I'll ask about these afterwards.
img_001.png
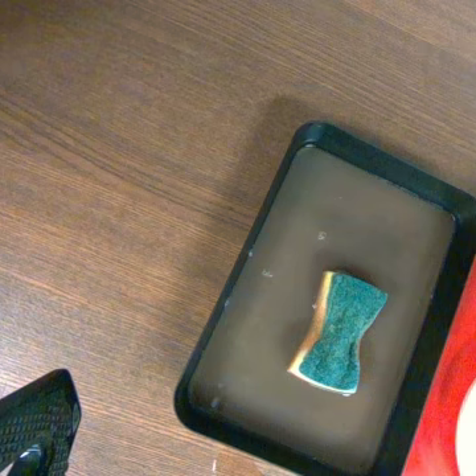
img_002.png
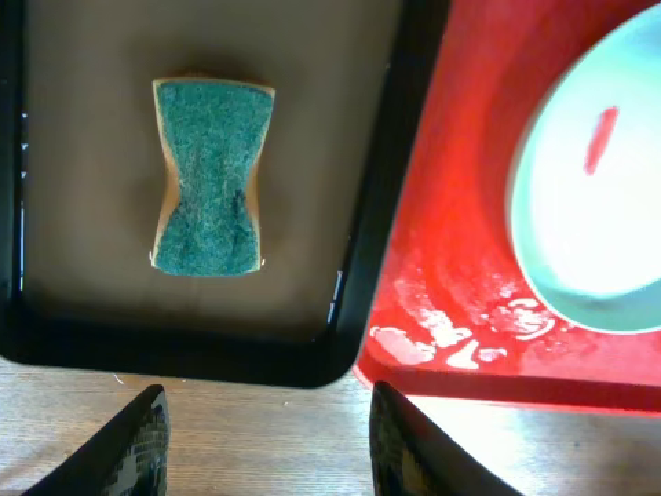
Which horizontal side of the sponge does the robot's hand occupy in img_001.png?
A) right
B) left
B) left
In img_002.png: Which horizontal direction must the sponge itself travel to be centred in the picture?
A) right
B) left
A) right
